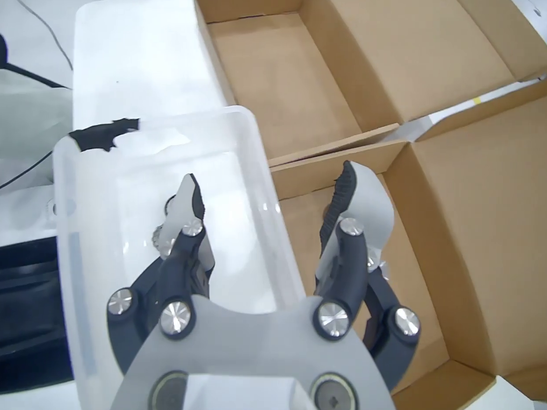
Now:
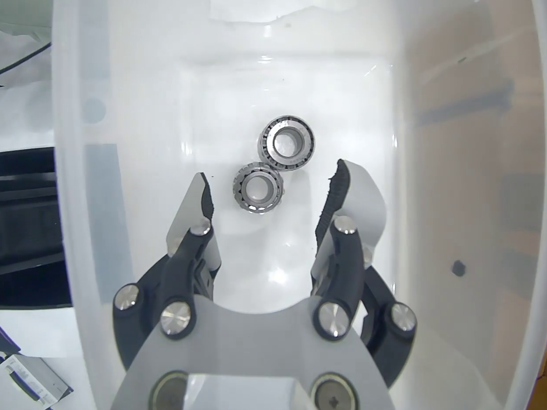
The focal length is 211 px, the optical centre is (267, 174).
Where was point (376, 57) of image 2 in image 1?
[226, 153]
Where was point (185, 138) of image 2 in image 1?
[121, 215]
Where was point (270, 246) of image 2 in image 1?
hidden
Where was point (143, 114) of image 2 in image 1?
[96, 206]
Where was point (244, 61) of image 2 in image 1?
[152, 169]
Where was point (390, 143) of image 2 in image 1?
[242, 196]
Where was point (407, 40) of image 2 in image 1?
[235, 143]
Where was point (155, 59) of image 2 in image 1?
[102, 176]
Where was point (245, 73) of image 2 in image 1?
[153, 175]
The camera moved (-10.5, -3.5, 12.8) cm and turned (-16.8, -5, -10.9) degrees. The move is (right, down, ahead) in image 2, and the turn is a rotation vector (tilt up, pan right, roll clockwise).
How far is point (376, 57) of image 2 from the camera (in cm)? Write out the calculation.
Match in image 1: (226, 153)
Lens distortion: small
Without the rotation = (226, 153) rotated by (16.8, 5, 10.9) degrees = (254, 81)
Shift in x = 254 − 376 = -122 px
Pixels from centre = 254 − 267 = -13 px
Depth = (focal length × move right − pixels from centre × move ahead) ÷ shift = (211 × (-10.5) − (-13) × 12.8) ÷ (-122) = (-2215.5 − (-166.4)) ÷ (-122) = -2049.1 ÷ (-122) = 16.8 cm
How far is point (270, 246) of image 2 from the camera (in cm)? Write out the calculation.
Match in image 1: hidden, so can't triangulate
Estimated depth ≈ 16.4 cm
